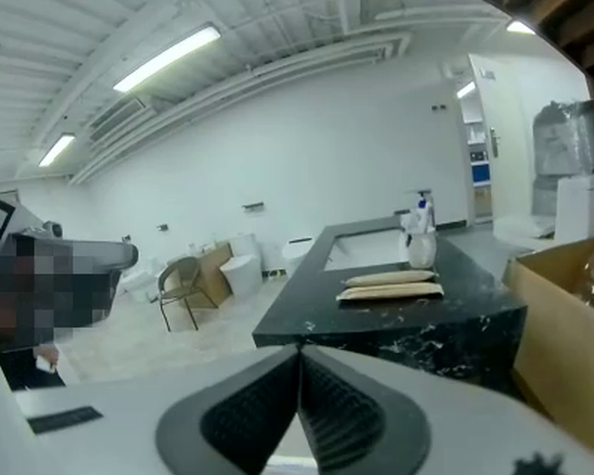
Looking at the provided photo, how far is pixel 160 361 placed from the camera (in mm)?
1718

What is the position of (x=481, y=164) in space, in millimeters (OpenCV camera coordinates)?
(2651, -1045, 2589)

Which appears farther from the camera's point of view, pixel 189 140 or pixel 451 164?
pixel 189 140

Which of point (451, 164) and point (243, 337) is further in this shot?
point (451, 164)

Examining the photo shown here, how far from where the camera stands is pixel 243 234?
305.3 centimetres

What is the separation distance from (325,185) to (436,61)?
85.54 inches

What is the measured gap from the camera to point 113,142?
9.646ft

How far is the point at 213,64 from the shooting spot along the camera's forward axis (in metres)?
2.263

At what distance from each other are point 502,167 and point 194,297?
3.959 metres

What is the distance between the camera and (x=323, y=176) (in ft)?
9.109

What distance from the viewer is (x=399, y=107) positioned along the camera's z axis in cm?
235.0

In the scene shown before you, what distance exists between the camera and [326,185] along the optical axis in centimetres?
279.8

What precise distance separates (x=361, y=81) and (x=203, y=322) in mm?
3374

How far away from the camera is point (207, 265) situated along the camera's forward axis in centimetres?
256.7

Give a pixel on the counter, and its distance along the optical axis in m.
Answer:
[398,298], 0.419 m

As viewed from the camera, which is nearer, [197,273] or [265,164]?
[197,273]

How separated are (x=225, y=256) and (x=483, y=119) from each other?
139.42 inches

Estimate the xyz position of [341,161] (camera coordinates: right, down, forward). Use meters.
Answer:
(0.554, -0.947, 2.679)
